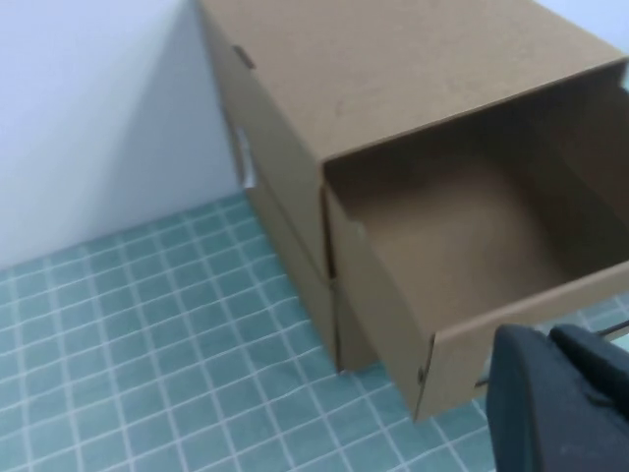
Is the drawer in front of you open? Yes, the drawer is pulled open.
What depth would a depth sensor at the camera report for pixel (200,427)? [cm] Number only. 62.0
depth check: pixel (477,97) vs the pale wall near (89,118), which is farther pale wall near (89,118)
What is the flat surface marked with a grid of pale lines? It is a tiled floor.
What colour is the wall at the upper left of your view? Pale bluish white
